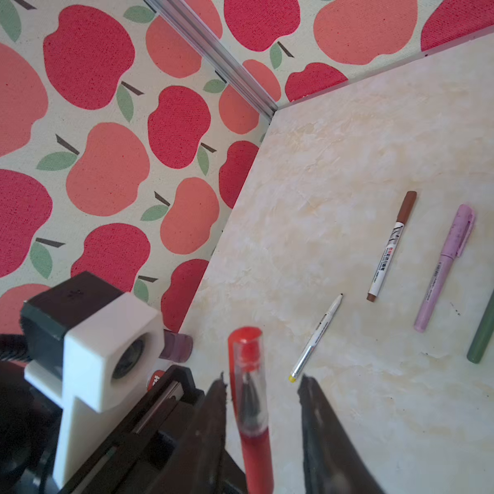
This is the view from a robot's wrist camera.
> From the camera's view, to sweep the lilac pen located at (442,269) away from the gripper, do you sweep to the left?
No.
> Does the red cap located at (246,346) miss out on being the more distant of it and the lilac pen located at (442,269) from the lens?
Yes.
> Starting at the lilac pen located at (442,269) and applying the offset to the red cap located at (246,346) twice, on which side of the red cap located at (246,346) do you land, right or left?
Left.
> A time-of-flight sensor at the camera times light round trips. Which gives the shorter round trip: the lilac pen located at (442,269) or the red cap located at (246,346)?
The red cap.
